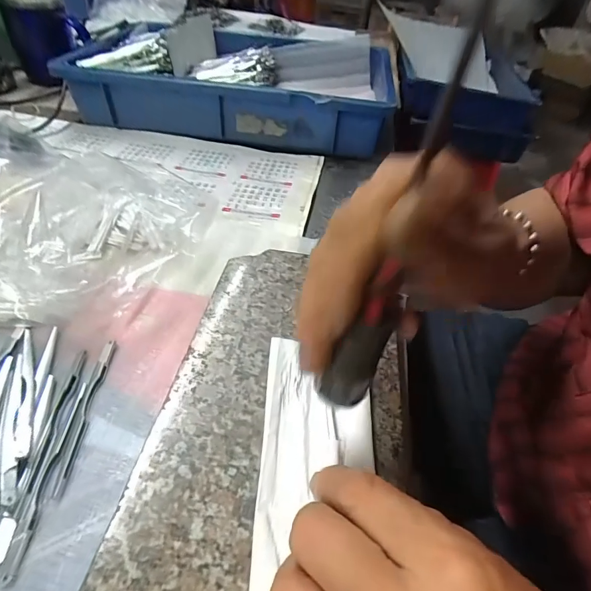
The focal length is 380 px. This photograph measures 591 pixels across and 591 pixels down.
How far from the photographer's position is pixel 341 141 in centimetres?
49.7

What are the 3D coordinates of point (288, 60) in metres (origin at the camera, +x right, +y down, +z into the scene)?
(-0.012, -0.414, 0.677)

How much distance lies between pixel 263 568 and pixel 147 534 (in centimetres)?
5.3

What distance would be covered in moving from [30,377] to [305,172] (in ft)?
1.186

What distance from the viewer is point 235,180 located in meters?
0.454

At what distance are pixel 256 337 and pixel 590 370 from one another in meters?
0.214

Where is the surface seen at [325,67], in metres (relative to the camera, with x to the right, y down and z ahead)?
(0.053, -0.408, 0.688)

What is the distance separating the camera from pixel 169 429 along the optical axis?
20.1cm

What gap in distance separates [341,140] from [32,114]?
439 millimetres

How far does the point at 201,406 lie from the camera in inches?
8.34

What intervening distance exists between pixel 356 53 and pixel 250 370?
2.187 ft

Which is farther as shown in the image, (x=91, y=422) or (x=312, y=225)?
(x=312, y=225)

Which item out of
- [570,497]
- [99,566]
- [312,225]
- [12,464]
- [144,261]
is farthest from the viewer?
[312,225]

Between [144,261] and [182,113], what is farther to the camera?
[182,113]

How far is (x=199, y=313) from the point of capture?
294 mm

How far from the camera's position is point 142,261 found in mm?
334

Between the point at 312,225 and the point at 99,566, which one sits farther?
the point at 312,225

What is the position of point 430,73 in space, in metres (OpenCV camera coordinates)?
(0.601, -0.993, 1.712)

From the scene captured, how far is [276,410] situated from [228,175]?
0.340 meters

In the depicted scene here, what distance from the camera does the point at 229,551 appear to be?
164 mm

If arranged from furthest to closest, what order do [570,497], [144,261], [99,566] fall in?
[144,261] → [570,497] → [99,566]

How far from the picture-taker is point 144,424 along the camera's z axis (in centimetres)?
23.0

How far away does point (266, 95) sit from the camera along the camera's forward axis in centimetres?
46.4
